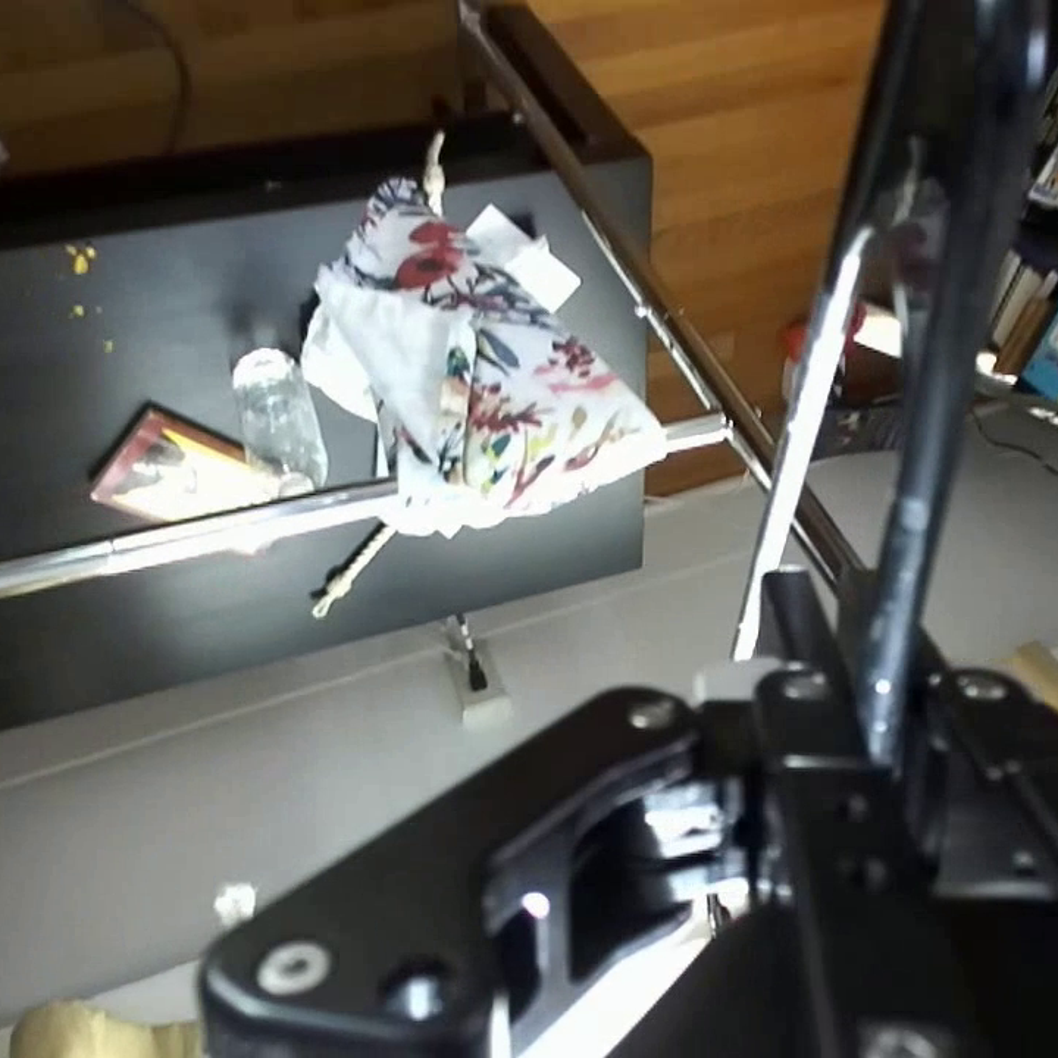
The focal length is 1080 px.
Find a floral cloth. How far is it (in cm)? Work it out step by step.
Pixel: (441, 357)
Opposite edges: (319, 275), (561, 503)
Apparent size = √((561 - 319)² + (503 - 275)²) = 332 px
Actual size ≈ 22.7 cm
Distance from the camera = focal length · actual size / apparent size = 1080 · 22.7 / 332 = 73.8 cm
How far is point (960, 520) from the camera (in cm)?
186.7
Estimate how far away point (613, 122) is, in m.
1.073
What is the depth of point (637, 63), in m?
1.454
